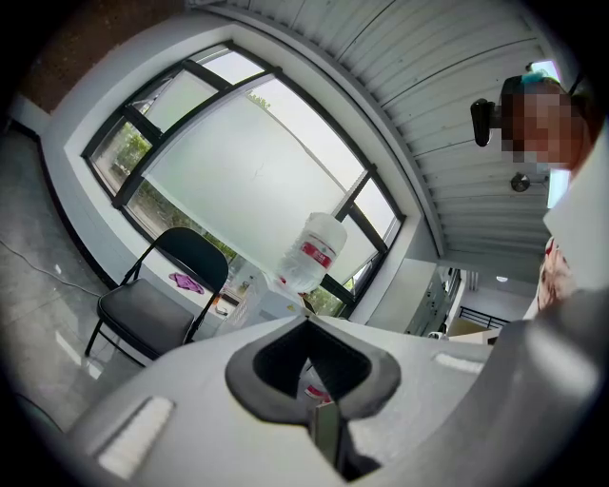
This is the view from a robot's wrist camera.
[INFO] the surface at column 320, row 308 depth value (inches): 66
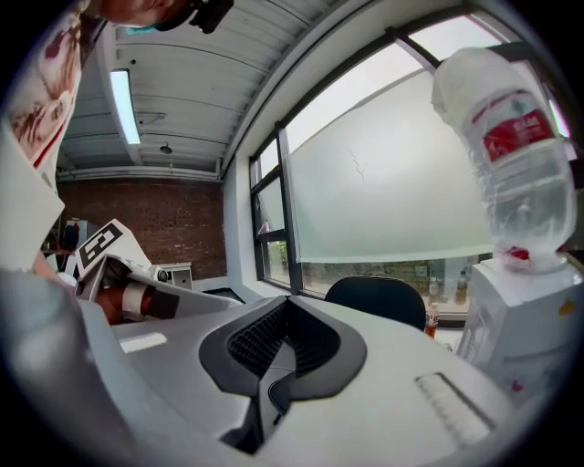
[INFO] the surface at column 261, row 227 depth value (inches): 84
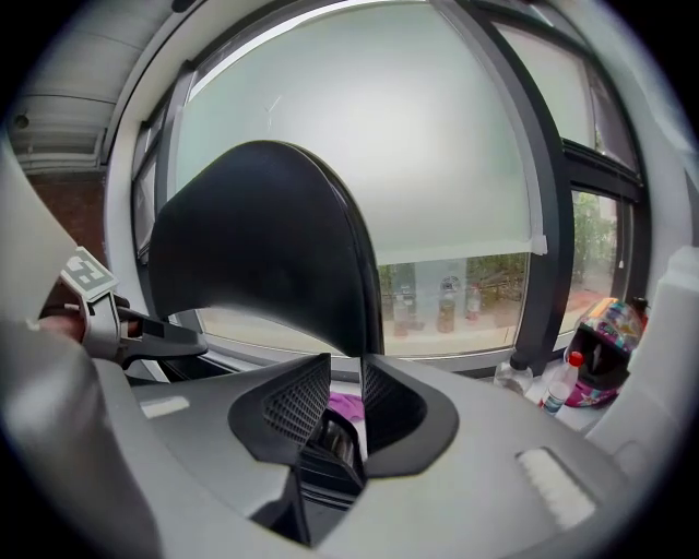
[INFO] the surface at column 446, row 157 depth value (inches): 14
